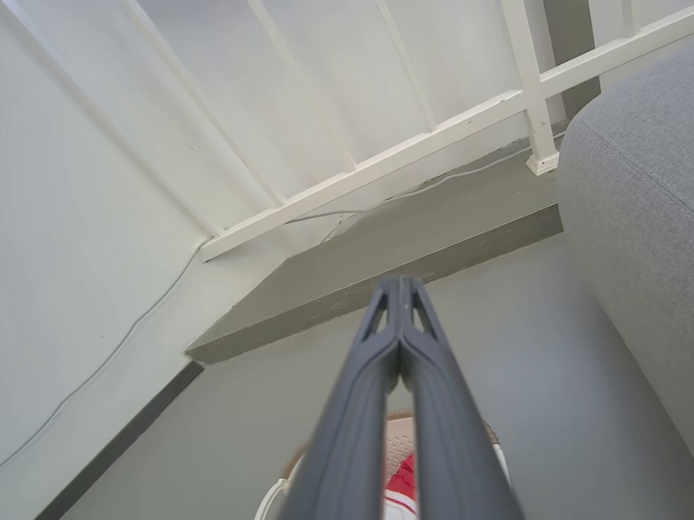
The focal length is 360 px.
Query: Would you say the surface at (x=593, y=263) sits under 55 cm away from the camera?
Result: Yes
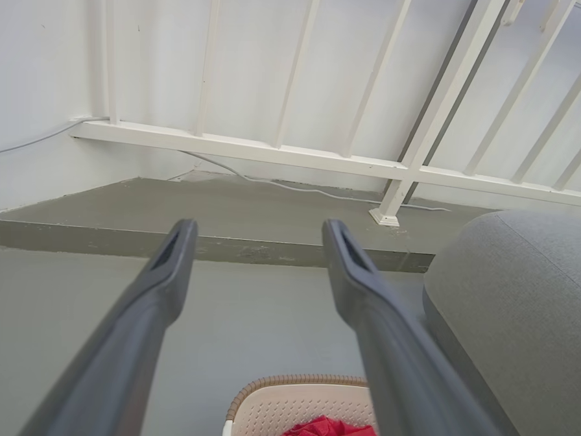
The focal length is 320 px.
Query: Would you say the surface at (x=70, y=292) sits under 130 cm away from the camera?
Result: Yes
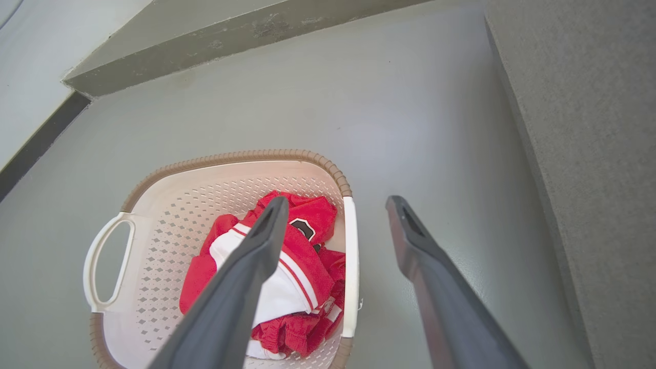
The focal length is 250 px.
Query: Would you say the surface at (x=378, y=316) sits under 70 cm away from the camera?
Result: Yes
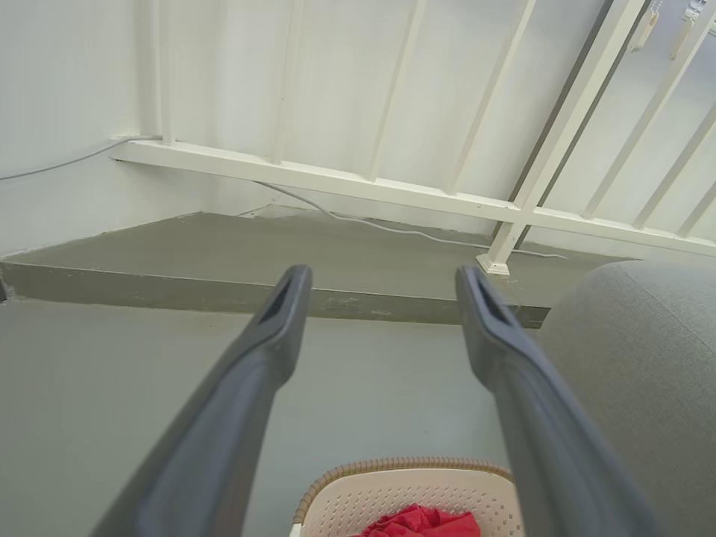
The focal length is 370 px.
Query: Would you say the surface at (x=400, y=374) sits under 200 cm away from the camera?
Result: Yes
